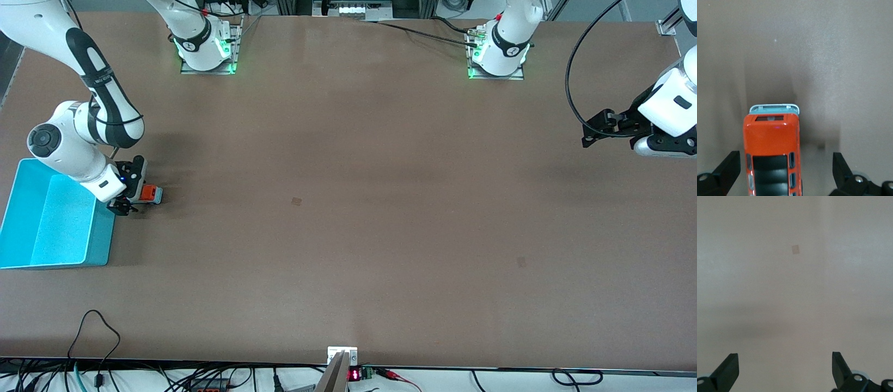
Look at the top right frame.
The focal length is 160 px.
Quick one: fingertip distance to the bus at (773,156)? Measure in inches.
1.7 in.

